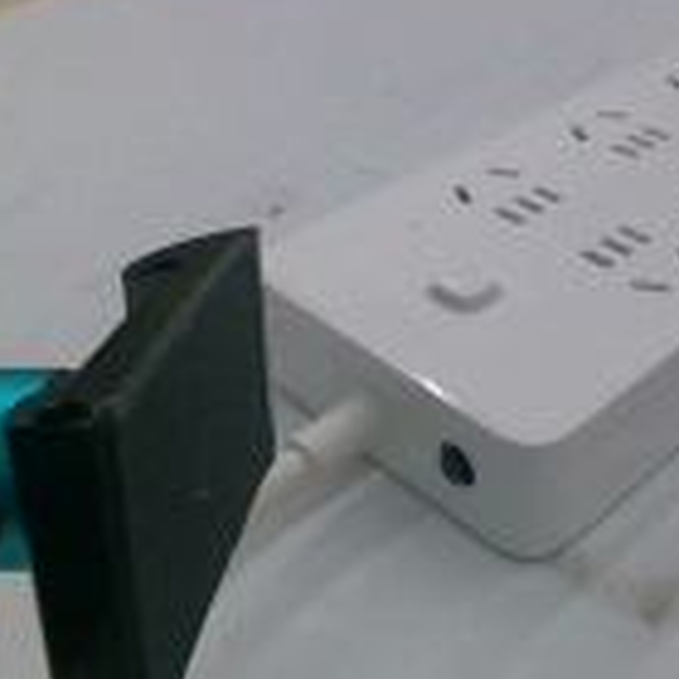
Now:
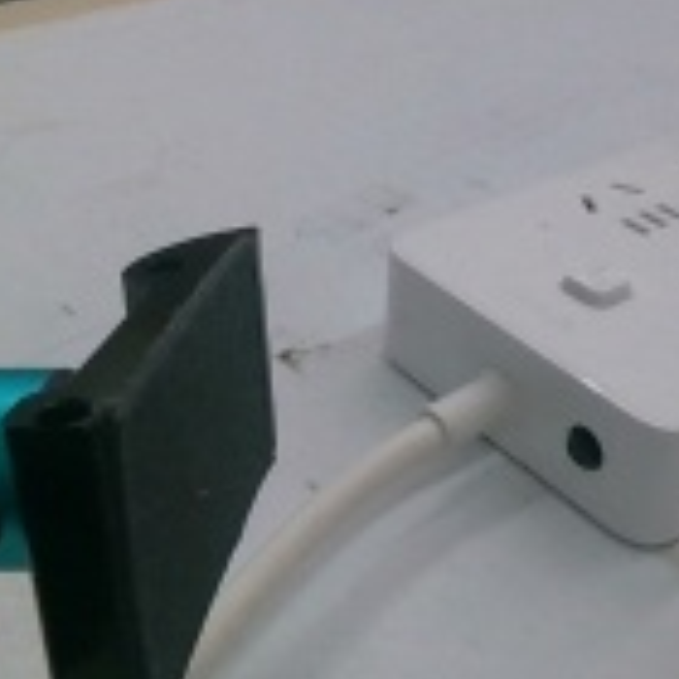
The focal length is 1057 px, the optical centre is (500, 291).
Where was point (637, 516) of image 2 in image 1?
[518, 529]
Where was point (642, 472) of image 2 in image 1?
[515, 486]
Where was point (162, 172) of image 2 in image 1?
[37, 193]
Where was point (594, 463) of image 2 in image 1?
[467, 479]
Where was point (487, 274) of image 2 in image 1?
[350, 286]
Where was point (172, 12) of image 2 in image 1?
[51, 13]
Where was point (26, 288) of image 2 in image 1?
out of view
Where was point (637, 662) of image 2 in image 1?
out of view
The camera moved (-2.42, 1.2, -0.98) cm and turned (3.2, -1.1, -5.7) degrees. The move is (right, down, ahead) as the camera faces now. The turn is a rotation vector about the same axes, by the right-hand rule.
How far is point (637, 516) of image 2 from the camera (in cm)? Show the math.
Match in image 1: (518, 529)
Lens distortion: small
Without the rotation = (518, 529) rotated by (-3.2, 1.1, 5.7) degrees = (512, 594)
Disparity in x = 512 − 637 = -125 px
Pixels from centre = 512 − 500 = 12 px
Depth = (focal length × move right − pixels from centre × move ahead) ÷ disparity = (1057 × (-2.42) − 12 × (-0.98)) ÷ (-125) = (-2557.94 − (-11.76)) ÷ (-125) = -2546.18 ÷ (-125) = 20.4 cm
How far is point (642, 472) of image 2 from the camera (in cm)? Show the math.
Match in image 1: (515, 486)
Lens distortion: small
Without the rotation = (515, 486) rotated by (-3.2, 1.1, 5.7) degrees = (513, 549)
Disparity in x = 513 − 642 = -129 px
Pixels from centre = 513 − 500 = 13 px
Depth = (focal length × move right − pixels from centre × move ahead) ÷ disparity = (1057 × (-2.42) − 13 × (-0.98)) ÷ (-129) = (-2557.94 − (-12.74)) ÷ (-129) = -2545.2 ÷ (-129) = 19.7 cm
